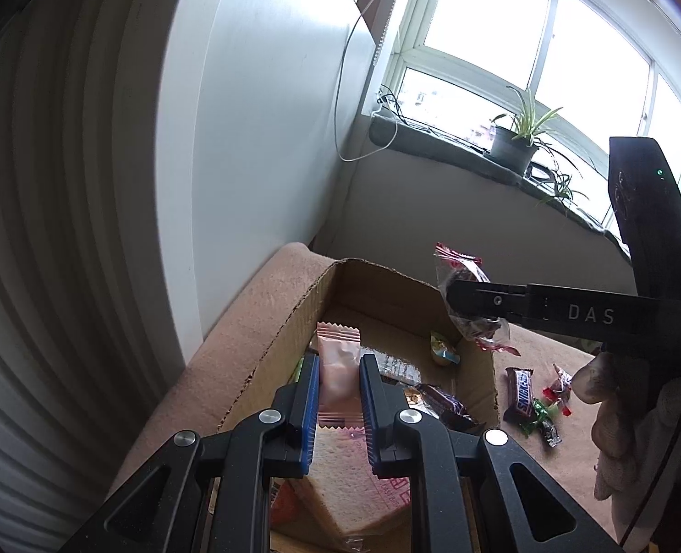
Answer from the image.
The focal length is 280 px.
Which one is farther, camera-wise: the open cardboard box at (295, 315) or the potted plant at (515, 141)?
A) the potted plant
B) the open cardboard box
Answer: A
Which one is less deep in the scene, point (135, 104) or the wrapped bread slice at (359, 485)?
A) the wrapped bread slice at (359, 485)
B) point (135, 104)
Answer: B
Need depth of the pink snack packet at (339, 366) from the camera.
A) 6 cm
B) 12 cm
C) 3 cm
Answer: B
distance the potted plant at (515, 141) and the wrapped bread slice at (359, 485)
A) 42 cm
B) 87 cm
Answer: B
